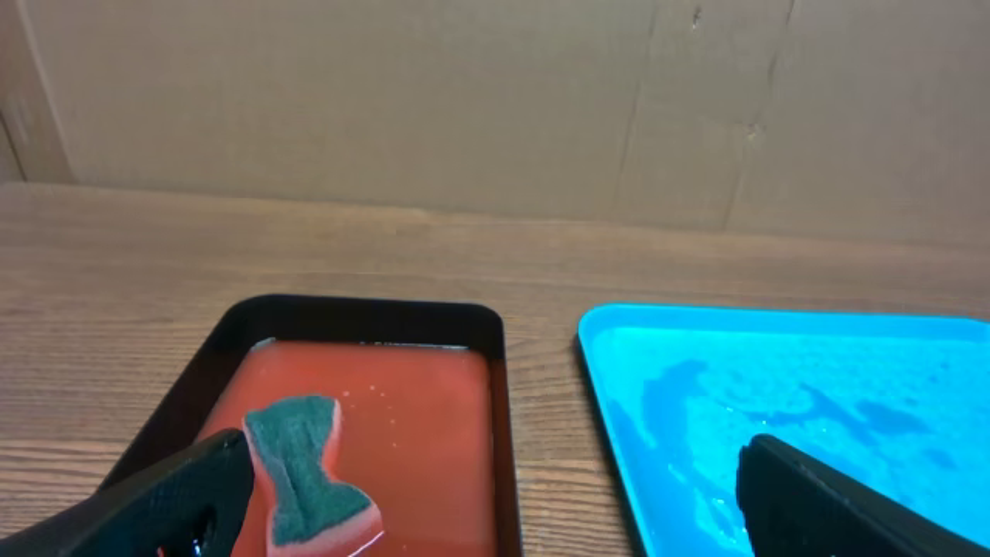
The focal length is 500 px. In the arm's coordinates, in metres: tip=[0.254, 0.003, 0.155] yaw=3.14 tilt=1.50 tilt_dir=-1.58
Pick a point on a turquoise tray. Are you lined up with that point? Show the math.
Turquoise tray: pixel (863, 386)
Spot straight below the gripper: below the picture
Offset right in the picture ≈ 0.300 m
Offset up in the picture ≈ 0.225 m
Picture right, in the arm's axes = (cos(yaw), sin(yaw)) = (cos(3.14), sin(3.14)) = (-1.000, 0.002)
Picture up, in the arm's axes = (-sin(yaw), cos(yaw)) = (-0.002, -1.000)
Move = offset right * picture right + offset up * picture up = 0.300 * (-1.000, 0.002) + 0.225 * (-0.002, -1.000) = (-0.300, -0.224) m
New position = tip + move = (0.254, 0.003) + (-0.300, -0.224) = (-0.046, -0.221) m
Length of the move = sqrt((-0.300)^2 + (-0.224)^2) = 0.374 m
Lined up (within 0.02 m)? 0.374 >= 0.02, so no
